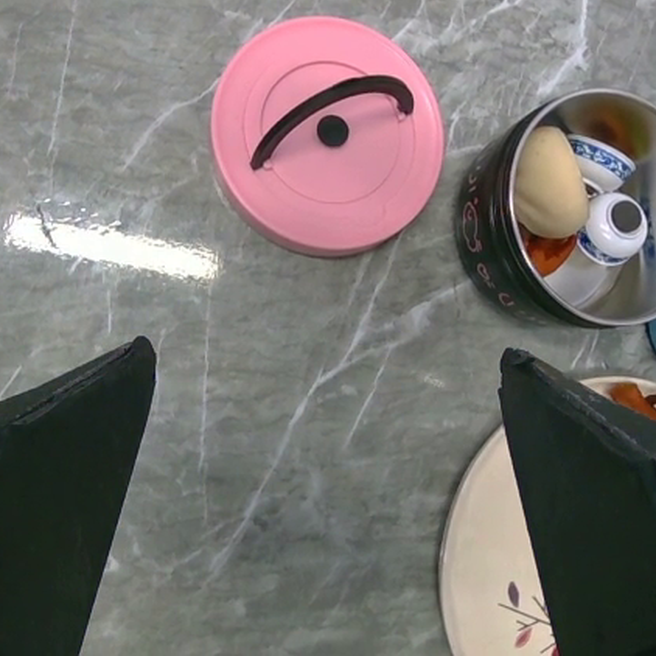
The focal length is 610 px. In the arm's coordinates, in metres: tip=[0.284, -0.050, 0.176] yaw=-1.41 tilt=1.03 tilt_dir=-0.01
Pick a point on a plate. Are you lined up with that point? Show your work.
Plate: pixel (495, 610)
Spot straight below the gripper: (247, 360)
Error right in the picture ~ 0.134 m
Error up in the picture ~ -0.130 m
Picture right, in the arm's axes = (cos(yaw), sin(yaw)) = (cos(-1.41), sin(-1.41)) = (0.160, -0.987)
Picture up, in the arm's axes = (-sin(yaw), cos(yaw)) = (0.987, 0.160)
Move = error right * picture right + error up * picture up = 0.134 * (0.160, -0.987) + (-0.130) * (0.987, 0.160) = (-0.107, -0.153) m
Target = tip + move = (0.284, -0.050) + (-0.107, -0.153) = (0.177, -0.203) m
Distance to move = sqrt((-0.107)**2 + (-0.153)**2) = 0.187 m
Lined up (within 0.02 m)? 0.187 >= 0.02, so no
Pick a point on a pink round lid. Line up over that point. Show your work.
Pink round lid: pixel (325, 126)
Spot straight below the gripper: (247, 360)
Error right in the picture ~ 0.032 m
Error up in the picture ~ 0.117 m
Picture right, in the arm's axes = (cos(yaw), sin(yaw)) = (cos(-1.41), sin(-1.41)) = (0.160, -0.987)
Picture up, in the arm's axes = (-sin(yaw), cos(yaw)) = (0.987, 0.160)
Move = error right * picture right + error up * picture up = 0.032 * (0.160, -0.987) + 0.117 * (0.987, 0.160) = (0.121, -0.013) m
Target = tip + move = (0.284, -0.050) + (0.121, -0.013) = (0.405, -0.063) m
Distance to move = sqrt(0.121**2 + (-0.013)**2) = 0.122 m
Already lined up (within 0.02 m)? 0.122 >= 0.02, so no
